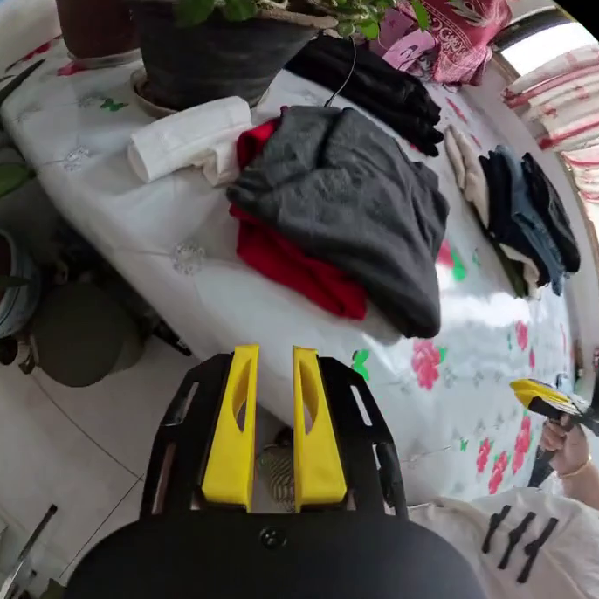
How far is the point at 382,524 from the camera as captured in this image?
40 millimetres

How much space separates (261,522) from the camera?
0.040 metres

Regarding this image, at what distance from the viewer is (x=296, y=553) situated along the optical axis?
0.110 feet

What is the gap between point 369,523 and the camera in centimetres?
4.0

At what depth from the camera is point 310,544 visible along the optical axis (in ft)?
0.116

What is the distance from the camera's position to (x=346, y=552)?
0.034 metres
